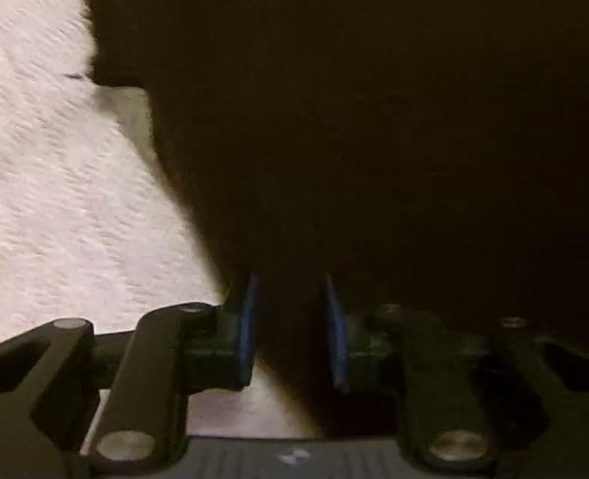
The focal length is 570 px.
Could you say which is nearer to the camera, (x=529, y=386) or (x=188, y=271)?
(x=529, y=386)

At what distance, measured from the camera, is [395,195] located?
0.583ft

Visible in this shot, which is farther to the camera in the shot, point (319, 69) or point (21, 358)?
point (319, 69)

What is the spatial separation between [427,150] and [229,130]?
0.065 metres

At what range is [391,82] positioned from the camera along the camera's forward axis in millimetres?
186

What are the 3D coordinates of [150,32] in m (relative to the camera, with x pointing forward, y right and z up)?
(0.189, -0.052, 0.073)

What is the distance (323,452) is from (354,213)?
0.373 feet

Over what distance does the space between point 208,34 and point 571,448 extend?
6.80 inches

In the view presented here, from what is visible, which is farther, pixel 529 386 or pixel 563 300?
pixel 563 300

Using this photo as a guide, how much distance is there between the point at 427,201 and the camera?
17.7cm

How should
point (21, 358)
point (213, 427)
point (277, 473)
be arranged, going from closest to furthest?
point (277, 473), point (21, 358), point (213, 427)

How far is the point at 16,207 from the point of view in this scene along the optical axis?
178 mm

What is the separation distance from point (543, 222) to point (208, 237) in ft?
0.358

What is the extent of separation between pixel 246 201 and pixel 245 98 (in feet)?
0.115

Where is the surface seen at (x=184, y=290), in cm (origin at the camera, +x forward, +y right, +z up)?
(17.4, -3.4, -1.6)

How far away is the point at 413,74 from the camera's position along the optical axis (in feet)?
0.611

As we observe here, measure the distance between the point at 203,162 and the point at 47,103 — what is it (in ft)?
0.211

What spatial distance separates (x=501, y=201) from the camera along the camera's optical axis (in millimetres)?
178

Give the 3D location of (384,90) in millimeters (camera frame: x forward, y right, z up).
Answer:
(185, 30, 50)

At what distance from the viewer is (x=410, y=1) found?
19.3cm

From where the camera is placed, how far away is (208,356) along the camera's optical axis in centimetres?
10.3

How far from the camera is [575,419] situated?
6.8 cm

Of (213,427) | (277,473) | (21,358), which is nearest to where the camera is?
(277,473)
